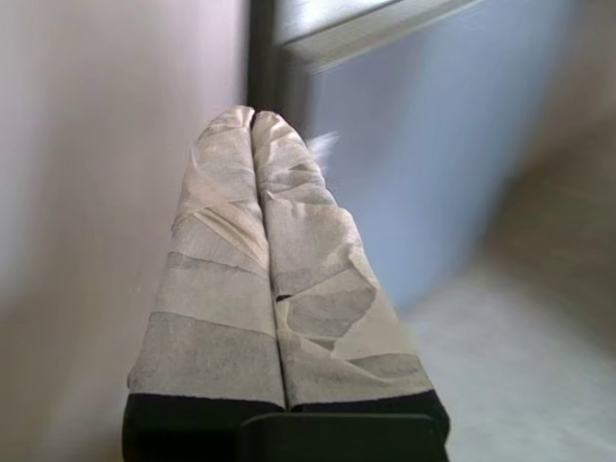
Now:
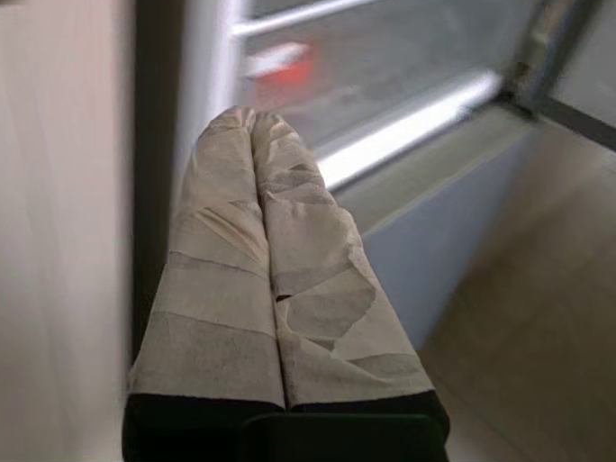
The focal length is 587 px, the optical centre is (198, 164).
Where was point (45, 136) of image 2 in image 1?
out of view
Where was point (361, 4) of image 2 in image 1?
out of view
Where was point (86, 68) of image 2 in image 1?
out of view
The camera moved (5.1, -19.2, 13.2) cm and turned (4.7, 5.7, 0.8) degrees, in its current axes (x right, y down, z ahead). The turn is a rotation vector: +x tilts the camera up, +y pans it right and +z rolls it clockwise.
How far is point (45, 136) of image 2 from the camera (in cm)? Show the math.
Same point in image 1: out of view, so can't triangulate
Depth ≈ 35.7 cm
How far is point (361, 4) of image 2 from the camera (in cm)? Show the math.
Same point in image 1: out of view, so can't triangulate
Depth ≈ 50.3 cm
